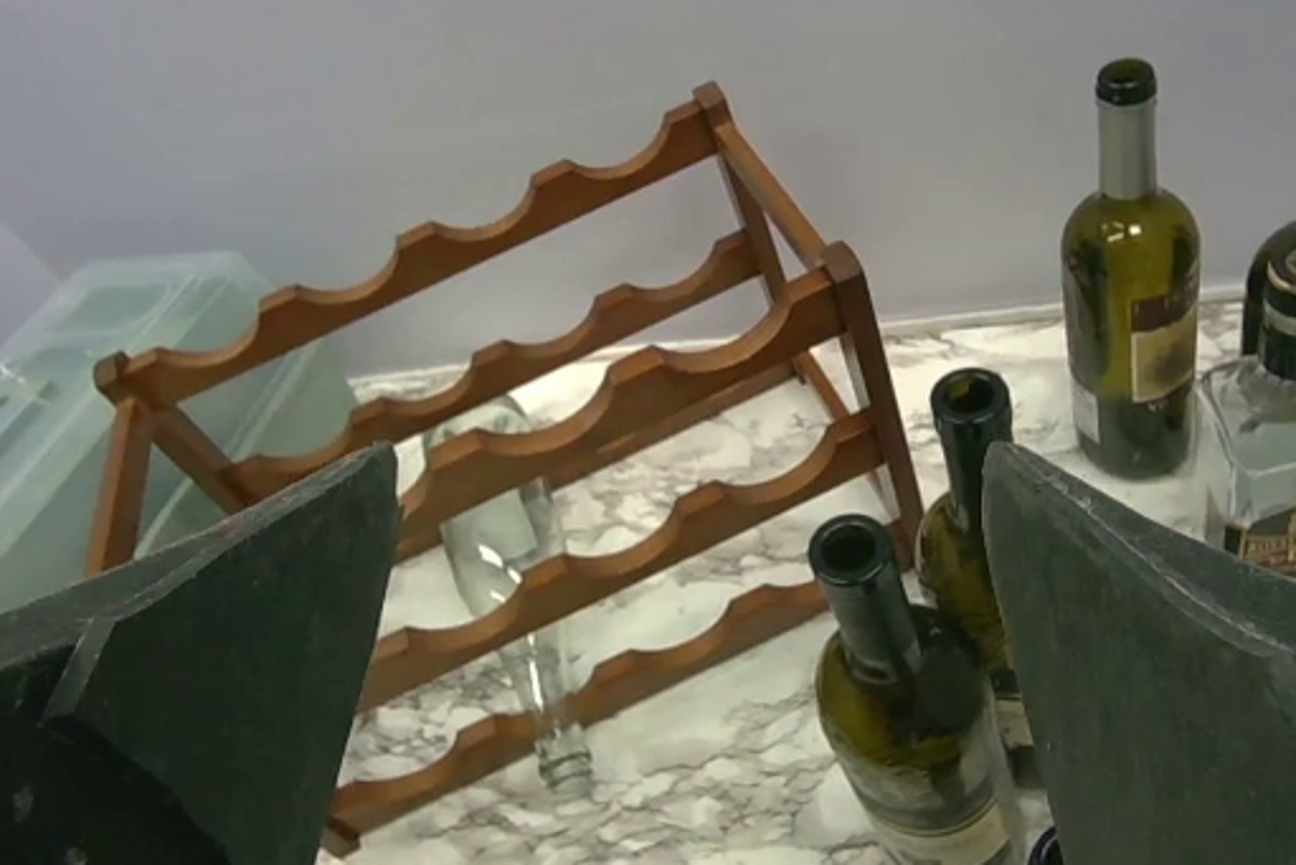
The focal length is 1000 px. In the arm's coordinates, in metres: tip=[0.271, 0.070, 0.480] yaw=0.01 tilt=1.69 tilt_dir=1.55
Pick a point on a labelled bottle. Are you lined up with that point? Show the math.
Labelled bottle: pixel (1294, 442)
Going straight down, the gripper lands: below the image
Offset right in the image ~ 0.186 m
Offset up in the image ~ 0.190 m
Image right, in the arm's axes = (cos(yaw), sin(yaw)) = (cos(0.01), sin(0.01)) = (1.000, 0.010)
Image up, in the arm's axes = (-sin(yaw), cos(yaw)) = (-0.010, 1.000)
Move = offset right * image right + offset up * image up = 0.186 * (1.000, 0.010) + 0.190 * (-0.010, 1.000) = (0.184, 0.192) m
Target = tip + move = (0.271, 0.070) + (0.184, 0.192) = (0.455, 0.262) m
Distance to move = sqrt(0.184**2 + 0.192**2) = 0.266 m
Lined up (within 0.02 m)? 0.266 >= 0.02, so no
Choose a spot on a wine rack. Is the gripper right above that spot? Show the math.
Wine rack: pixel (658, 391)
Going straight down, the gripper lands: below the image
Offset right in the image ~ -0.092 m
Offset up in the image ~ 0.249 m
Image right, in the arm's axes = (cos(yaw), sin(yaw)) = (cos(0.01), sin(0.01)) = (1.000, 0.010)
Image up, in the arm's axes = (-sin(yaw), cos(yaw)) = (-0.010, 1.000)
Move = offset right * image right + offset up * image up = -0.092 * (1.000, 0.010) + 0.249 * (-0.010, 1.000) = (-0.094, 0.248) m
Target = tip + move = (0.271, 0.070) + (-0.094, 0.248) = (0.177, 0.318) m
Distance to move = sqrt((-0.094)**2 + 0.248**2) = 0.265 m
Lined up (within 0.02 m)? 0.265 >= 0.02, so no
